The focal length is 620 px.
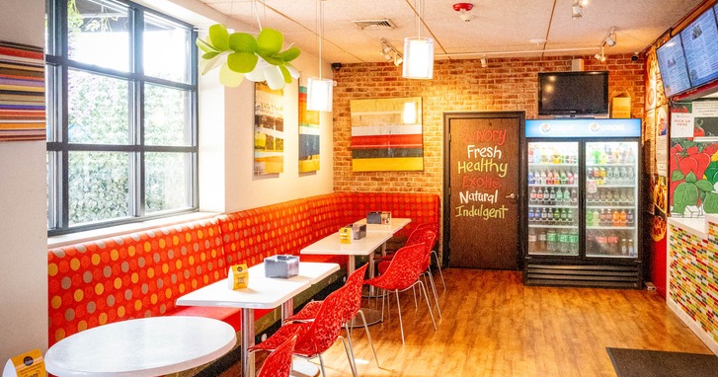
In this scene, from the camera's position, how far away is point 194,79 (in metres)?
5.62

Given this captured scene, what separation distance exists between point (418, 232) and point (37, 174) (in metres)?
3.84

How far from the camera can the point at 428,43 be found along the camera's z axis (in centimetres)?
423

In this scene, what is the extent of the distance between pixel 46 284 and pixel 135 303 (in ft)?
2.59

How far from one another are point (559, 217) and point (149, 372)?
623cm

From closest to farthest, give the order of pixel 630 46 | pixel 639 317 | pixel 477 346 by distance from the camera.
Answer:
pixel 477 346 → pixel 639 317 → pixel 630 46

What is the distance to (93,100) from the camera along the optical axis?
14.2 ft

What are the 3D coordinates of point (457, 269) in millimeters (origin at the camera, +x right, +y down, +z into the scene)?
(1343, 1108, 8470)

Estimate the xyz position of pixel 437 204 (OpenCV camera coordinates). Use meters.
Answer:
(1.04, 0.22, 8.34)

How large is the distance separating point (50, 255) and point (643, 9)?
5108 millimetres

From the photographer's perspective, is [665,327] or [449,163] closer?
[665,327]

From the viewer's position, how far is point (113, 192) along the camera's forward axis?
4570 mm

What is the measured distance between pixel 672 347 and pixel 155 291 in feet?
13.4

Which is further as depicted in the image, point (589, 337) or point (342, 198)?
point (342, 198)

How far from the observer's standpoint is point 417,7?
17.9 ft

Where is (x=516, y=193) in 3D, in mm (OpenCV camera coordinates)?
(2105, 73, 8357)

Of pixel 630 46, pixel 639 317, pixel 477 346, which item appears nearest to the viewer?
pixel 477 346

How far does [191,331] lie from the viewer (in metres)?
2.94

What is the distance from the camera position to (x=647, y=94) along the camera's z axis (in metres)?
7.56

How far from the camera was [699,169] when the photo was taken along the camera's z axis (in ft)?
20.5

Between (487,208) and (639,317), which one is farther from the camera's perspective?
(487,208)

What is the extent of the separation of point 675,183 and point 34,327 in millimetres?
5845

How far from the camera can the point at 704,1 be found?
5.30m
